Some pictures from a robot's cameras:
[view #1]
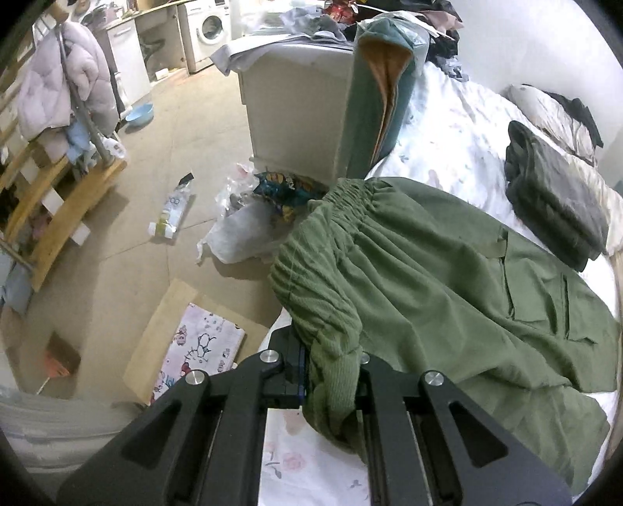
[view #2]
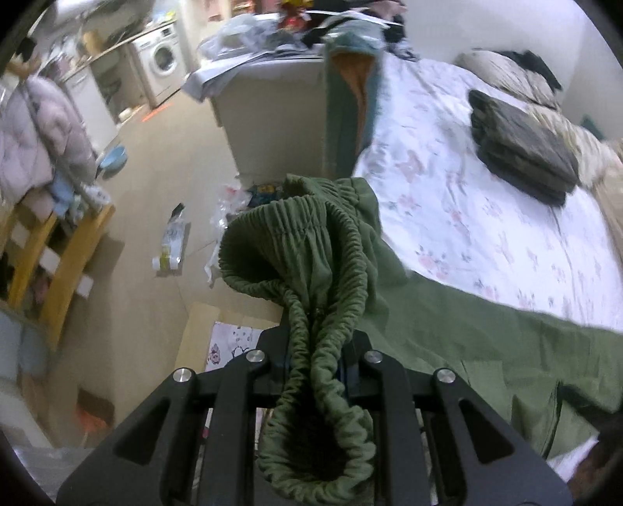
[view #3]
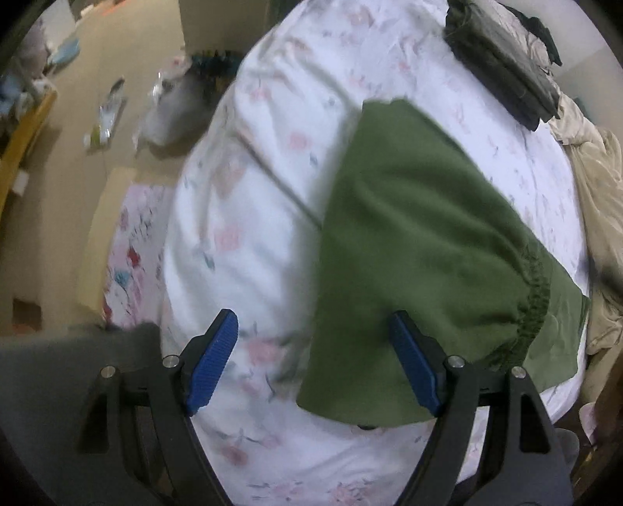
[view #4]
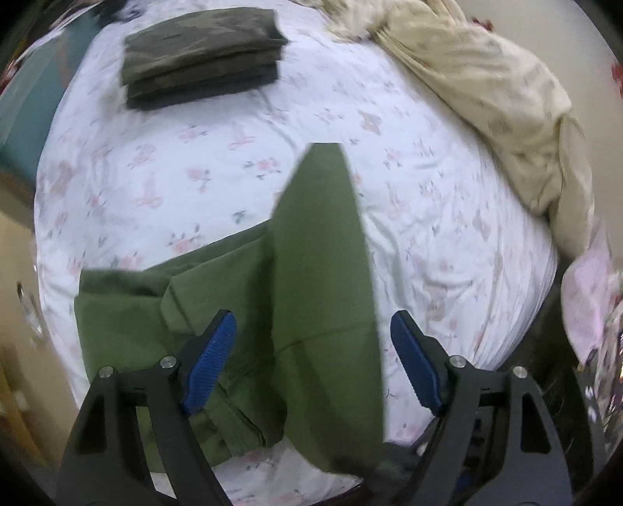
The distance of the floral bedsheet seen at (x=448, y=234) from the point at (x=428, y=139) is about 0.223 m.
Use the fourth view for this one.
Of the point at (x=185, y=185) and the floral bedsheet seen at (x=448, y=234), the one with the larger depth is the floral bedsheet seen at (x=448, y=234).
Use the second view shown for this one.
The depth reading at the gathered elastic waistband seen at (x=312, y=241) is 0.106 m.
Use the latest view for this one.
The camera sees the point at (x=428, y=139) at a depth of 0.444 m.
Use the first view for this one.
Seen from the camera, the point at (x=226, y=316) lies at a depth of 0.557 m.
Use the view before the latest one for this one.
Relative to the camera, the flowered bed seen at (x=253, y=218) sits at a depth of 0.156 m.
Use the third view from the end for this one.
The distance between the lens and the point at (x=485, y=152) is 0.373 m.
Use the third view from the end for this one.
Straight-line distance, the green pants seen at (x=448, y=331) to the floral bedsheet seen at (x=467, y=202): 0.257 m.
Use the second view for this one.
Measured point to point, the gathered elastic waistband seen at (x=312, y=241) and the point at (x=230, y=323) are 0.569 m apart.
